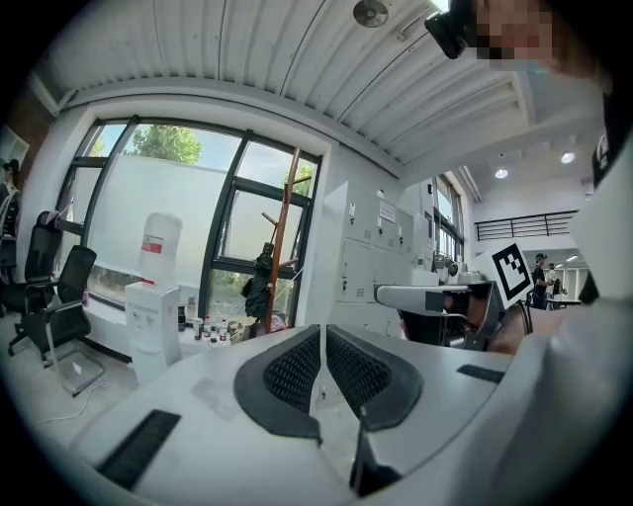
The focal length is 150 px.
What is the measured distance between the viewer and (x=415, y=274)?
54.12 inches

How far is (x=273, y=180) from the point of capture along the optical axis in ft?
5.120

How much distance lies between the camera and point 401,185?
209.0cm

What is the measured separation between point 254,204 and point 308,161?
3.006 feet

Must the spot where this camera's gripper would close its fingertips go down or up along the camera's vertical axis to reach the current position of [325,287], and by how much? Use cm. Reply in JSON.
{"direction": "down", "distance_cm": 19.9}

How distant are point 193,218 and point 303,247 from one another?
1.156m

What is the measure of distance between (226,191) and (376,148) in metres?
1.928

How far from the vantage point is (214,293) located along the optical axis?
1.271 metres

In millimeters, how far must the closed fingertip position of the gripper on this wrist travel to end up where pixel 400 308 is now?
103

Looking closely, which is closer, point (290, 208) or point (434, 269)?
point (290, 208)

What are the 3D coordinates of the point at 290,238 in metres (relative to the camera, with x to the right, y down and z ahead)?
(-0.326, -0.157, 1.680)

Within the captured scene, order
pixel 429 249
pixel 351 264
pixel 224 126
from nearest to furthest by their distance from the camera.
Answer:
1. pixel 351 264
2. pixel 224 126
3. pixel 429 249

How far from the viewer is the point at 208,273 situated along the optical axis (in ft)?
3.827

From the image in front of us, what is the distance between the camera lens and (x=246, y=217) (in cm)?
147.0

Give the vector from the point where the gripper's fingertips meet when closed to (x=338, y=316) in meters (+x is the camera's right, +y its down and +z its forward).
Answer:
(0.129, 0.392, 0.867)

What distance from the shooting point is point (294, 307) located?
1502 millimetres

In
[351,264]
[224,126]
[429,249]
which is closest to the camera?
[351,264]

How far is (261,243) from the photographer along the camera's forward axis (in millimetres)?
1547

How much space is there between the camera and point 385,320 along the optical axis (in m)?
1.183

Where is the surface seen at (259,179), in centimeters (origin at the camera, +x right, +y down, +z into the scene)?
(-65.3, -80.8, 148.9)

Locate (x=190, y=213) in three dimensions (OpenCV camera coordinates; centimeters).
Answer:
(-124.7, -37.4, 116.5)

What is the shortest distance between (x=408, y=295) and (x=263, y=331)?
0.576 meters

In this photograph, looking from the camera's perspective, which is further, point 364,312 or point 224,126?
point 224,126

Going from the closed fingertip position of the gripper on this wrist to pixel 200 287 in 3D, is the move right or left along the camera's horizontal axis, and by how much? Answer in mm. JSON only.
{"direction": "left", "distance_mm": 1079}

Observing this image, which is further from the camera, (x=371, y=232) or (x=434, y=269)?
(x=434, y=269)

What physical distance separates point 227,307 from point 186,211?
1042mm

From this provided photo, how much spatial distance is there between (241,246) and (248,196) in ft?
1.799
